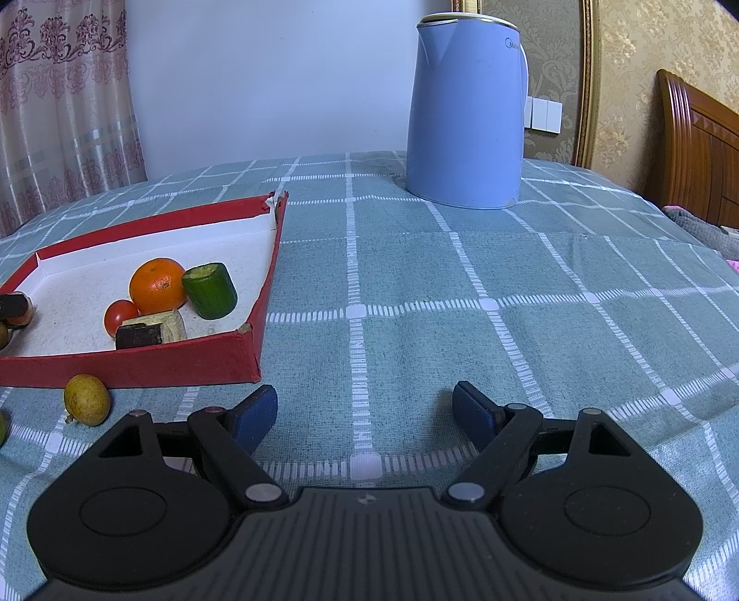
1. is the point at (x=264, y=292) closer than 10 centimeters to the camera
no
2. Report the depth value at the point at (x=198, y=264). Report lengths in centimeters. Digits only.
27.0
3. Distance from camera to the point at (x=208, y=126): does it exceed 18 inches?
yes
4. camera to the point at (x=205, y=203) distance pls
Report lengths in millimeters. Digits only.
412
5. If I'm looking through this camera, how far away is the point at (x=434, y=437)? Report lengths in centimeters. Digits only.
14.3
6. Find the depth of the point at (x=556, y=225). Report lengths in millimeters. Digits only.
332
